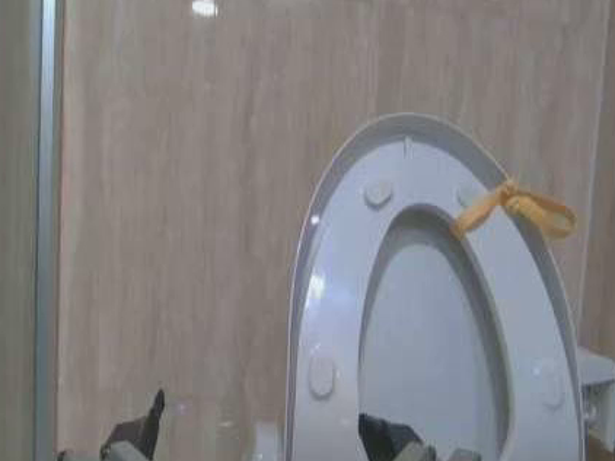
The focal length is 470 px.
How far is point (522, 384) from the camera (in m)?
0.606
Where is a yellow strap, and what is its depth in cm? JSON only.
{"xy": [551, 216], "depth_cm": 63.8}
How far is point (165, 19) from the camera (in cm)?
89.5
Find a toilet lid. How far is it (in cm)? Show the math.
Position in the image: (429, 330)
Edges: (290, 339), (573, 347)
Span in the image = √((573 − 290)² + (347 − 339)²) = 283 px
Physical span ≈ 37.6 cm
Depth = focal length × physical span / span in the image = 470 × 37.6 / 283 = 62.4 cm
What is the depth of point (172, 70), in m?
0.900
